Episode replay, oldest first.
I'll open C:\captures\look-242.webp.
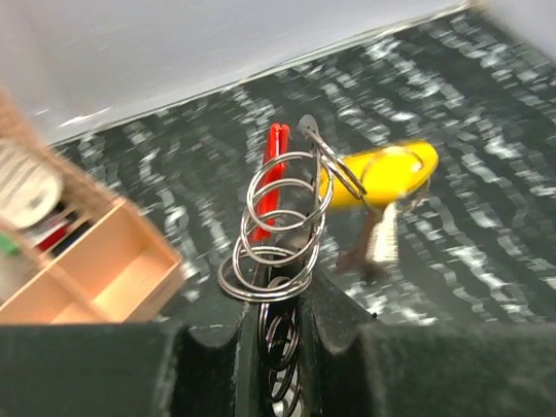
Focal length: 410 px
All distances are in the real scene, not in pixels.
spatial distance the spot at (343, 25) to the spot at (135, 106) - 14.4 inches
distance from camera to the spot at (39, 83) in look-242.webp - 19.7 inches
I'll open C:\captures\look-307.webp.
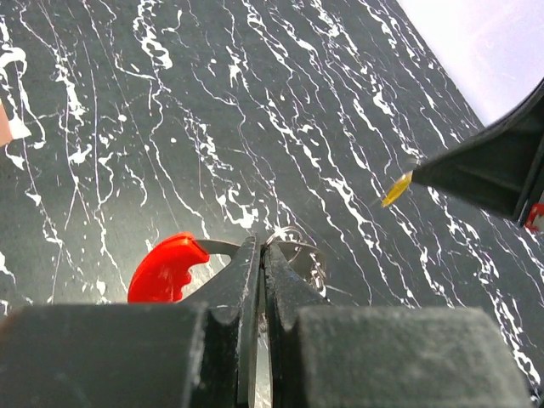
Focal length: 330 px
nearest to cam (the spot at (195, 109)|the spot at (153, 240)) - the spot at (153, 240)
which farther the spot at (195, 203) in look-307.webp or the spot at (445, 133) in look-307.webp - the spot at (445, 133) in look-307.webp
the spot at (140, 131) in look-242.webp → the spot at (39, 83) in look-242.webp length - 5.1 inches
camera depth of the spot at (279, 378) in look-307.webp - 2.4 inches
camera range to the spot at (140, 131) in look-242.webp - 21.7 inches
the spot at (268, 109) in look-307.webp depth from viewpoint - 15.2 inches
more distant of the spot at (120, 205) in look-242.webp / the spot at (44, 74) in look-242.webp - the spot at (44, 74) in look-242.webp
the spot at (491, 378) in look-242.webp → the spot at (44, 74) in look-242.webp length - 22.9 inches
